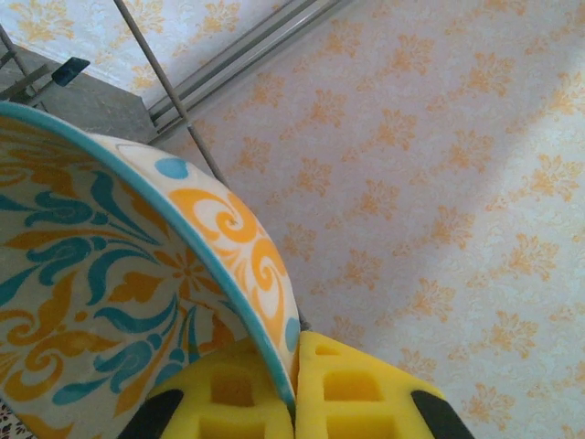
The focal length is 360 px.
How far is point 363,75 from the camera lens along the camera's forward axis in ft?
1.538

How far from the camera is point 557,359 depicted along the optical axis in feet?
1.338

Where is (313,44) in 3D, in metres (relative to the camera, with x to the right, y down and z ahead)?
(0.023, -0.236, 0.488)

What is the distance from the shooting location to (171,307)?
5.47 inches

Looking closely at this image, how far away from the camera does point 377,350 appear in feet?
1.539

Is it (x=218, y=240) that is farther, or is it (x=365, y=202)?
(x=365, y=202)

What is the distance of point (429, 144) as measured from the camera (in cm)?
44.6

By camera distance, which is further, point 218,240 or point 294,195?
point 294,195

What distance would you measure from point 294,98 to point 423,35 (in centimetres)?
18.2

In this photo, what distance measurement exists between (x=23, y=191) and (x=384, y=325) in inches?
17.21

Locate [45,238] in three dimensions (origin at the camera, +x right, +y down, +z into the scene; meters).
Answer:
(-0.086, 0.007, 0.121)

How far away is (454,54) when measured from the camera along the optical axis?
1.426ft

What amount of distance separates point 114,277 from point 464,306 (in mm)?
417

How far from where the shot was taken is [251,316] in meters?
0.061

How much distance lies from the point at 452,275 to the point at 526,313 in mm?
91

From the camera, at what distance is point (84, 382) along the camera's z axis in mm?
130

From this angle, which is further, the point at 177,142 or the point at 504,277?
the point at 177,142

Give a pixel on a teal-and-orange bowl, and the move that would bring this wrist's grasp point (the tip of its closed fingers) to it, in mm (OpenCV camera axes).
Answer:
(128, 274), offset (-65, -13, 44)
